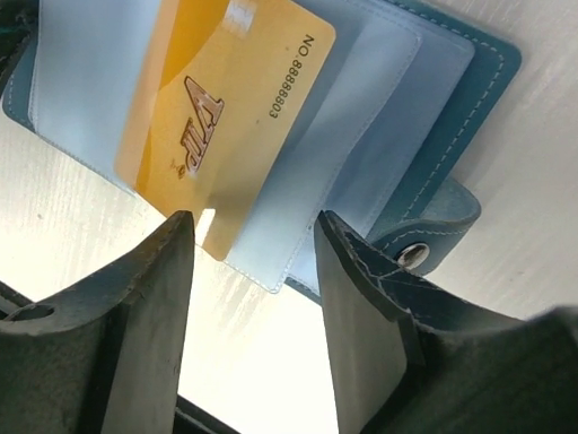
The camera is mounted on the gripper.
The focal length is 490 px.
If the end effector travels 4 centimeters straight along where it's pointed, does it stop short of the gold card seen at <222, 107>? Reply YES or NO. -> NO
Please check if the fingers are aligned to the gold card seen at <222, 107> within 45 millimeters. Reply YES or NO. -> YES
